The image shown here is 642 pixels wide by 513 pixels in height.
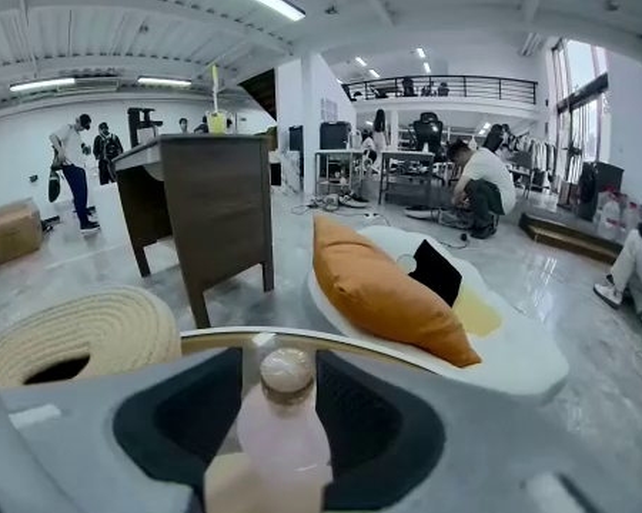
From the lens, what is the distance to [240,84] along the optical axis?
409.3 cm

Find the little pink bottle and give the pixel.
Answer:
[278, 435]

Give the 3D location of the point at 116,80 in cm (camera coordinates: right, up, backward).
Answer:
(-381.3, 348.5, -220.5)

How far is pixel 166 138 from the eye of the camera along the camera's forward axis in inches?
17.48

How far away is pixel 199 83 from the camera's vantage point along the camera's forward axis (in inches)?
135.08

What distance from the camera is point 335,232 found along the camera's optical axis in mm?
664

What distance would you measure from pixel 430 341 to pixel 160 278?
137.3cm

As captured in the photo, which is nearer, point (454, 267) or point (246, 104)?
point (454, 267)

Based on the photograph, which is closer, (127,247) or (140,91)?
(127,247)

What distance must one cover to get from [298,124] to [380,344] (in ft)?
15.204

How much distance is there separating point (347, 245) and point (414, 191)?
9.604 ft

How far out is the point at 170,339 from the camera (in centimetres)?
12.8

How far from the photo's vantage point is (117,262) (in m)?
1.206

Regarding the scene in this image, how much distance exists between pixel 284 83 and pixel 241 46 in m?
1.144

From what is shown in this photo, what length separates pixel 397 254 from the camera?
0.918m

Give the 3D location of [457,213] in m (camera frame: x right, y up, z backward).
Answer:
(1.490, 0.447, -2.201)

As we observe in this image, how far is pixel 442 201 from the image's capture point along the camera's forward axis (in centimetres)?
284.3
